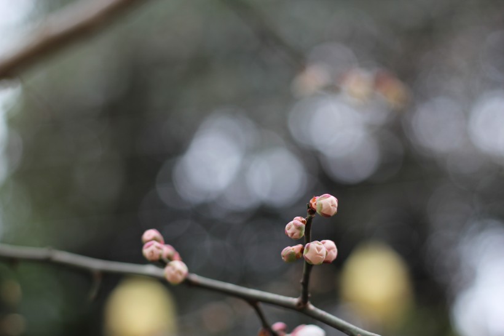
**Question:** How far is the thin twig located at [307, 266] from where the picture was taken? Use metres.
**Answer:** Around 0.191 metres

**Question:** From the camera, how far is the plum blossom bud located at [308, 330]? Use metres.
**Answer:** Around 0.202 metres

**Question:** Does pixel [156, 255] appear closer to the camera than the cluster of pink buds located at [315, 246] in this picture?
**Answer:** Nope

**Question:** What is the true 3D distance from the plum blossom bud located at [308, 330] to the thin twig located at [307, 266]? Use metres.
**Answer:** Around 0.022 metres

